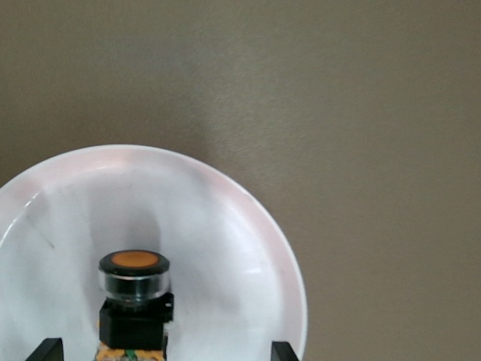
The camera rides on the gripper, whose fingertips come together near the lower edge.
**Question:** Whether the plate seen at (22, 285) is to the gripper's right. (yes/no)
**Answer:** No

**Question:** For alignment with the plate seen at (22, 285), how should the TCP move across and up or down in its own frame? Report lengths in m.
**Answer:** It's 0.080m left and 0.023m up in the gripper's frame.

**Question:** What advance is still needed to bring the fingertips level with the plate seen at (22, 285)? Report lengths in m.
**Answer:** 0.027m ahead.

